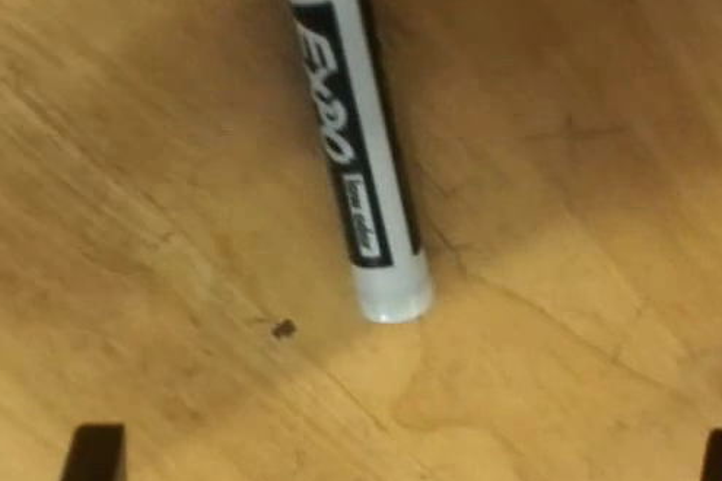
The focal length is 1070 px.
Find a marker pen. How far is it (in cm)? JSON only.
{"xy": [349, 110], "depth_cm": 23.0}
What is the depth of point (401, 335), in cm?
28.2
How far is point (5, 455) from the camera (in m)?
0.305
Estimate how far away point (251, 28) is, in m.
0.239
